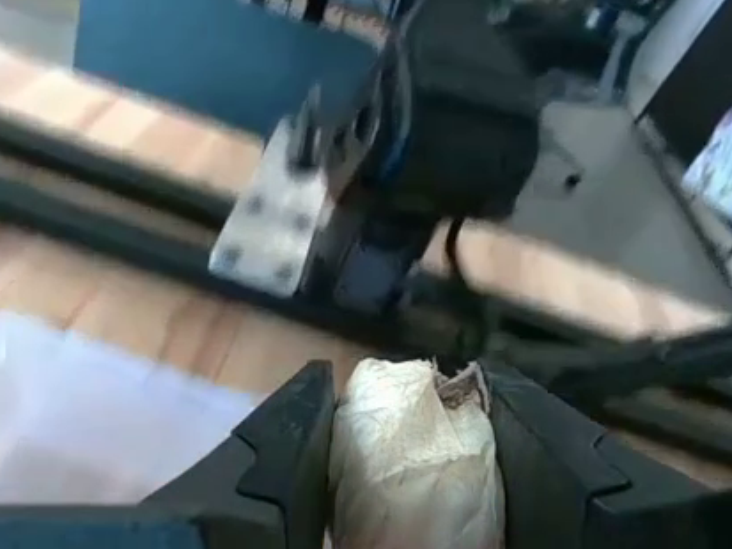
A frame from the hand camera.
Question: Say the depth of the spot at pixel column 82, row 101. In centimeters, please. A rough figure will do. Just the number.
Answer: 41

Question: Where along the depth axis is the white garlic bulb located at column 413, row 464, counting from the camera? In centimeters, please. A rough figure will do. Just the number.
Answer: 8

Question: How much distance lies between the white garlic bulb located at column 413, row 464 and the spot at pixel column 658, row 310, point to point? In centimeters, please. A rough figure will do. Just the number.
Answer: 45

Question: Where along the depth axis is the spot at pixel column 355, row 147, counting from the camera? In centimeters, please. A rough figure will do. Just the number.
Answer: 26

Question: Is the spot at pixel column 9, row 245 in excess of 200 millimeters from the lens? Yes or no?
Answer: yes

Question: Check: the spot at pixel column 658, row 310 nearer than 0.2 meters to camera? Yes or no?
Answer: no

